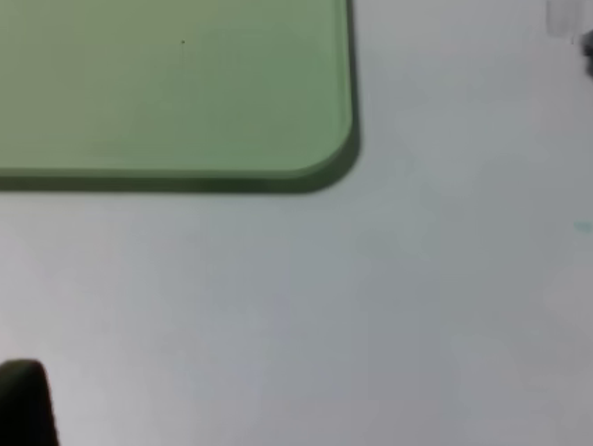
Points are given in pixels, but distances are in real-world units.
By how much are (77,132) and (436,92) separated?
0.182 metres

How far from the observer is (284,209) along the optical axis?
40.1 cm

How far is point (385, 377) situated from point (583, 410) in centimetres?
8.6

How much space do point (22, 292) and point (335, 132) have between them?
0.162 metres

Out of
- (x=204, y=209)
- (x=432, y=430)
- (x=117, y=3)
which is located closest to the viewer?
(x=432, y=430)

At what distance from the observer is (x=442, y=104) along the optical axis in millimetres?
434

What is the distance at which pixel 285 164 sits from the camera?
410 mm

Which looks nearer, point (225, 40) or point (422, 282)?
point (422, 282)

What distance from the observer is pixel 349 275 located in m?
0.385

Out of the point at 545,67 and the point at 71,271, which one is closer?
the point at 71,271

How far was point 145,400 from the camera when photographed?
1.167 ft

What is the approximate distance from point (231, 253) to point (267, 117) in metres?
0.076

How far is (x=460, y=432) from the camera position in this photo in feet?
1.157

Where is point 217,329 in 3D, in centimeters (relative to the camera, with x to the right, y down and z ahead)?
(-3.4, 4.6, 37.1)

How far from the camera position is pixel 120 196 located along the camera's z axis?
0.402 meters

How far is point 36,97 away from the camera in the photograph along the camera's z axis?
42.4 centimetres

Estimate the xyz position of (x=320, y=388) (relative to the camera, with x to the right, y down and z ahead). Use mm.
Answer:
(10, 70, 360)

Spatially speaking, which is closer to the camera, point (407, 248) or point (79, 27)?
point (407, 248)

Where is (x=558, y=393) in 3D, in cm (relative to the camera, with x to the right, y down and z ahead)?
(11.3, 7.4, 36.2)

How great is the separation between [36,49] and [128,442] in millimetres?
208

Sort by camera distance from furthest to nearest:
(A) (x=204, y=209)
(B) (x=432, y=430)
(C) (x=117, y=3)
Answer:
(C) (x=117, y=3), (A) (x=204, y=209), (B) (x=432, y=430)

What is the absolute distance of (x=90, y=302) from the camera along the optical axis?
0.376m

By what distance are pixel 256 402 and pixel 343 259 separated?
0.077 metres
